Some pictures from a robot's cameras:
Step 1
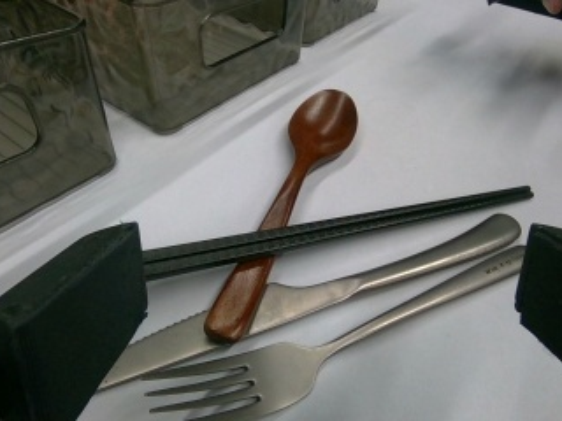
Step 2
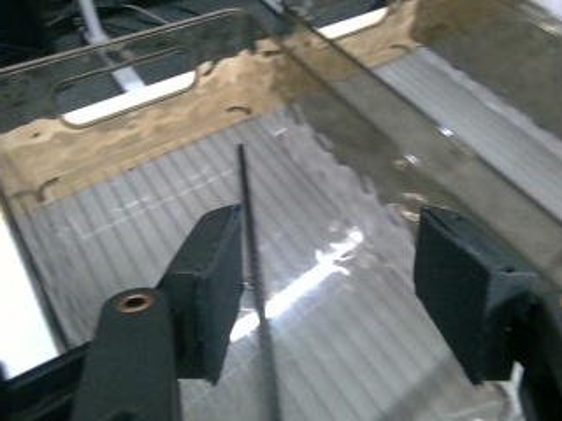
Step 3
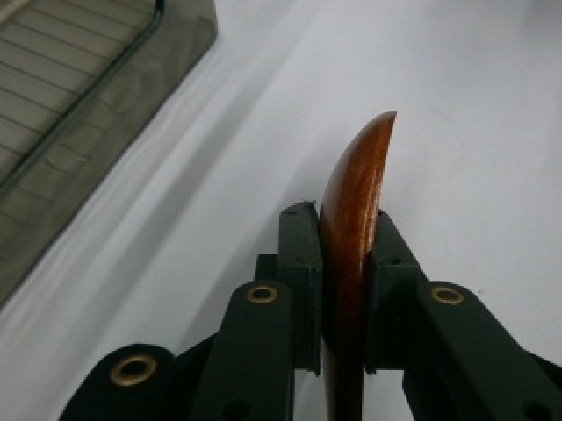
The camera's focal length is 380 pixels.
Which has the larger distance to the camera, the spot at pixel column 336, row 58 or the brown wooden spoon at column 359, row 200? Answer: spot at pixel column 336, row 58
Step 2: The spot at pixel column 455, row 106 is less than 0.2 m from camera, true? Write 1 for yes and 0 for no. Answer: 0
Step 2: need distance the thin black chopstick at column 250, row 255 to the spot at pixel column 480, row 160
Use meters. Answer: 0.131
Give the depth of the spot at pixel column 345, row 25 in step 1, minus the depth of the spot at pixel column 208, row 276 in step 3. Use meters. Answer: 0.256
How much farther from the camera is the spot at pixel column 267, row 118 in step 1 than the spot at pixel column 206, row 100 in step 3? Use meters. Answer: 0.108
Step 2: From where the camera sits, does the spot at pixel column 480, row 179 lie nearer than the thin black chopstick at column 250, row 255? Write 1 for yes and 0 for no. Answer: 1
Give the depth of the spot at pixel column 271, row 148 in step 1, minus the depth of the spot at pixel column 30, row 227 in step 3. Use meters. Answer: 0.125
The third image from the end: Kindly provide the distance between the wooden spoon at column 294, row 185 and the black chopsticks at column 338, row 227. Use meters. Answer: 0.034
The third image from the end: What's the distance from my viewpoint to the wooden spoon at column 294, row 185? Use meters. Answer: 0.201
